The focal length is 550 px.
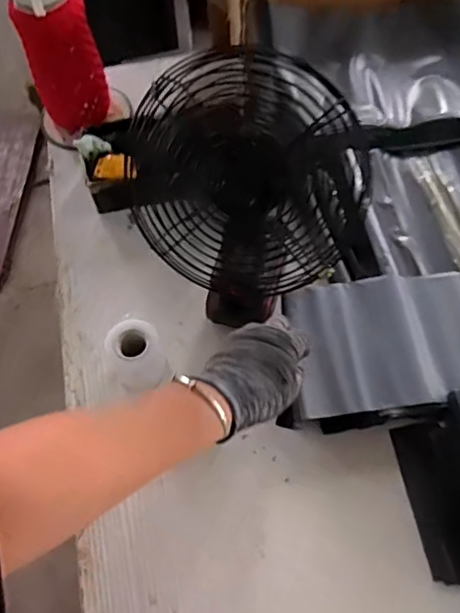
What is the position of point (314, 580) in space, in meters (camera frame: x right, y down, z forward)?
(0.080, 0.261, 0.521)

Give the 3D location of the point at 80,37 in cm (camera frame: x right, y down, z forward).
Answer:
(-19.5, -35.0, 72.4)

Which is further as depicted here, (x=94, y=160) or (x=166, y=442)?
(x=94, y=160)

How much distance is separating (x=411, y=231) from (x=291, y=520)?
37.7 centimetres

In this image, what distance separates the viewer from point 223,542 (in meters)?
0.536

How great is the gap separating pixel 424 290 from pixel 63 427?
43.9 cm

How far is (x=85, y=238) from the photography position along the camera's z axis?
73.3cm

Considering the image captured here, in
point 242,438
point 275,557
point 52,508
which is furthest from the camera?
point 242,438

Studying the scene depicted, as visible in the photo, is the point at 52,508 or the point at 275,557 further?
the point at 275,557

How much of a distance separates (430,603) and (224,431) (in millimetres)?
265

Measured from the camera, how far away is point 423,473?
0.559m

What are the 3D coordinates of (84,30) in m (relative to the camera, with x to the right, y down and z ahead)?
(-0.190, -0.359, 0.723)

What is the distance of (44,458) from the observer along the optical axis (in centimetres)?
35.9

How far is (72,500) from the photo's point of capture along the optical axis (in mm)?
375

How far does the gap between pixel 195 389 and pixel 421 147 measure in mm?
508

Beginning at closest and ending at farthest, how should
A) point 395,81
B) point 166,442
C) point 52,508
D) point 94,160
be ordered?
point 52,508
point 166,442
point 94,160
point 395,81

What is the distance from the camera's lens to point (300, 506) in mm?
550

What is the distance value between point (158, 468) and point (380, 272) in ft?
1.188

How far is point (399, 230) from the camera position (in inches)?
26.74

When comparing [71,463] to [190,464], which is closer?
[71,463]

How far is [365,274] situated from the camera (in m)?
0.653

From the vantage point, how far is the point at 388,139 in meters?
0.754

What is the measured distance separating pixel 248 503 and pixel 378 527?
0.130 metres
